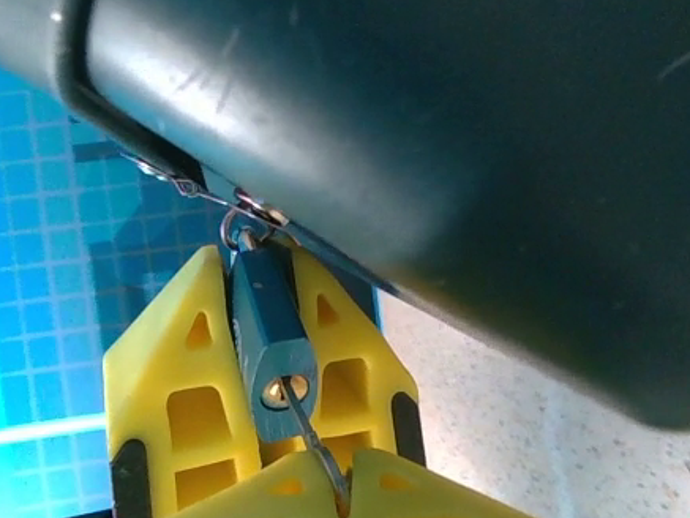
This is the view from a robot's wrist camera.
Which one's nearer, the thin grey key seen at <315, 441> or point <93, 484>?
the thin grey key seen at <315, 441>
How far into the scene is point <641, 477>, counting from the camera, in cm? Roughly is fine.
about 20 cm
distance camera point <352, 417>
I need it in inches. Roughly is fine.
about 5 in
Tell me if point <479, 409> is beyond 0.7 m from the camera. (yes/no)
no
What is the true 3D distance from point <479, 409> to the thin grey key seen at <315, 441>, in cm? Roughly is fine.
about 28 cm
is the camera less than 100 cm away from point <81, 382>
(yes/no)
yes
